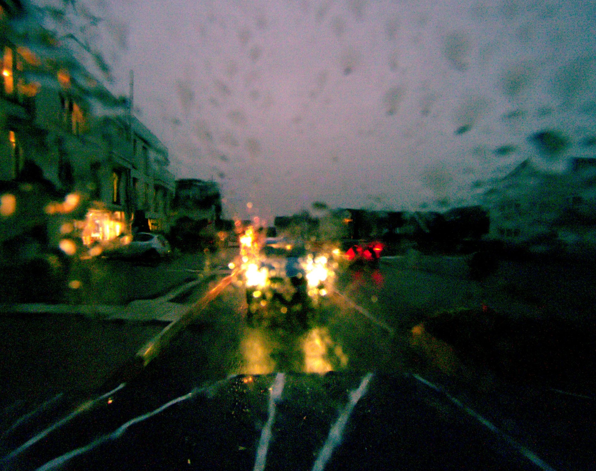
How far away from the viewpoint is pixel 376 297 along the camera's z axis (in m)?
7.59

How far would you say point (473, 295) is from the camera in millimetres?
3752

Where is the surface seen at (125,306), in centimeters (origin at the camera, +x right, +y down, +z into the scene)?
(-381, 156, 555)

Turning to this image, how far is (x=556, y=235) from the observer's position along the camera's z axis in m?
26.4

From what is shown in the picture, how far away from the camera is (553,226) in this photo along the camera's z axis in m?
26.3

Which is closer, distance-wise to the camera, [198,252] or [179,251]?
[179,251]

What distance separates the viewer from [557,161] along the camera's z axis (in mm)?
26121

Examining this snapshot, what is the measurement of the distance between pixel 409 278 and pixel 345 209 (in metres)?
62.3

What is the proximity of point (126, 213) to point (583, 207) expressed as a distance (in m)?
37.4

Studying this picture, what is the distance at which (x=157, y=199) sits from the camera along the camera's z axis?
2568cm

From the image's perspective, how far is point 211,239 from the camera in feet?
75.8

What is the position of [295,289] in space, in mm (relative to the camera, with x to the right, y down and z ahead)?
(-68, 1173, 5705)

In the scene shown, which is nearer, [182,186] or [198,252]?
[198,252]

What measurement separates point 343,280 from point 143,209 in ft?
63.0

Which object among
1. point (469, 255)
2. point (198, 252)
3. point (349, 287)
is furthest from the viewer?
point (469, 255)

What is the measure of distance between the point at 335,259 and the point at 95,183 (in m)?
16.9

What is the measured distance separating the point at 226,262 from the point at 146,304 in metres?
10.6

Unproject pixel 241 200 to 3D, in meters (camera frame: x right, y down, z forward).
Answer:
(-11.06, -6.60, 49.95)

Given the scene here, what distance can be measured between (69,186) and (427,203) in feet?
74.1

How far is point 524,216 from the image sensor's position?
1134 inches

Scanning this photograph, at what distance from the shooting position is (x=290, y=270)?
19.6ft

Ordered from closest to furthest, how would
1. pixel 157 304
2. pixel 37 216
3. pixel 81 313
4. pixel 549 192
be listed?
pixel 81 313
pixel 157 304
pixel 37 216
pixel 549 192

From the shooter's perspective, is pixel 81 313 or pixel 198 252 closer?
pixel 81 313
